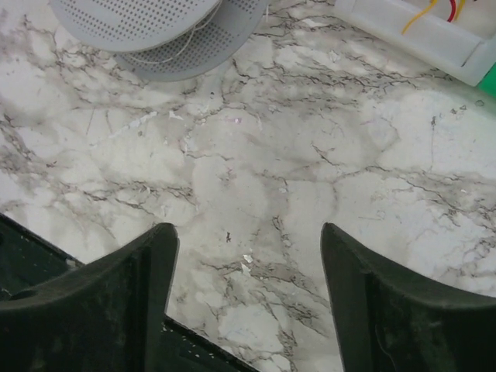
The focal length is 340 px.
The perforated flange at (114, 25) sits eleven inches from the camera.
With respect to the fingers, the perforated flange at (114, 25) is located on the left.
